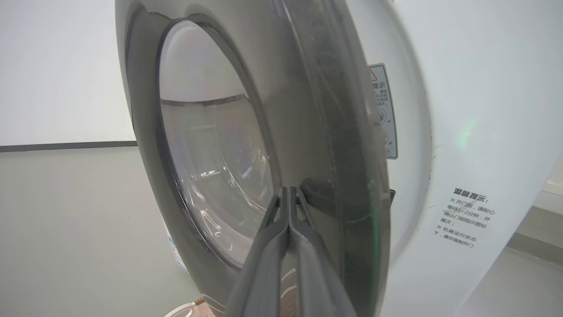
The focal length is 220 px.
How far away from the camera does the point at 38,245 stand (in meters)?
0.670

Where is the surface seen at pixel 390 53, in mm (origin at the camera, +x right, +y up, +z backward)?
(83, 77, -156)

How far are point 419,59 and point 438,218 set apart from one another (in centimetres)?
12.3

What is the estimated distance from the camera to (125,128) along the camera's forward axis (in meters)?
1.296

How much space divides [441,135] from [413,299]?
0.519 feet

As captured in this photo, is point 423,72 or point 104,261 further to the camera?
point 104,261

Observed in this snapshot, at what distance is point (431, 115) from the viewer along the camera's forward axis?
15.2 centimetres

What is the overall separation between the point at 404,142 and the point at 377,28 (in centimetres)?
9.0

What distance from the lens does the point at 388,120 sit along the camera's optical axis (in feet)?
0.574

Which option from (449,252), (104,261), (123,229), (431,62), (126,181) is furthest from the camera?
(126,181)

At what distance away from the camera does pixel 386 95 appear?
0.557 feet

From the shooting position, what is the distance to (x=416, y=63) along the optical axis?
0.146 m

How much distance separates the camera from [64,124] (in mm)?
1161

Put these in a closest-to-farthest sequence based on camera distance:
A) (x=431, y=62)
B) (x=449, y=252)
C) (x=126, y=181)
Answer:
(x=431, y=62) → (x=449, y=252) → (x=126, y=181)

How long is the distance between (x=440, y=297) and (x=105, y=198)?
3.768ft

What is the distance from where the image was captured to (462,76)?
129 millimetres

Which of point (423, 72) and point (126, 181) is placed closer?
point (423, 72)

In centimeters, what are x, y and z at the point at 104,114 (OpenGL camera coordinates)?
(-98.9, 24.0, -119.4)

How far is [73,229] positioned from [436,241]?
1.057m

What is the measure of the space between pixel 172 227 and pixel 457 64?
1.391ft

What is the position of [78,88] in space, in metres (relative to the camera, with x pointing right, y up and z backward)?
(-1.092, 0.375, -1.131)

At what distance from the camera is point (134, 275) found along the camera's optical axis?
61.0cm

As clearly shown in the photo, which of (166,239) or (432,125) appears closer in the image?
(432,125)
